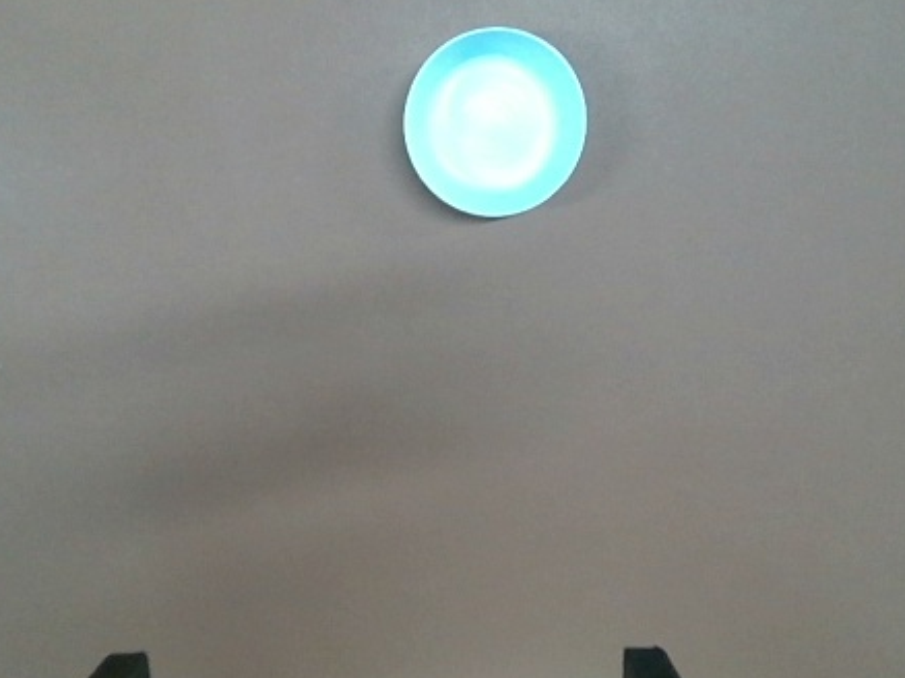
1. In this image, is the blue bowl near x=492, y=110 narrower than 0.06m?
Nope.
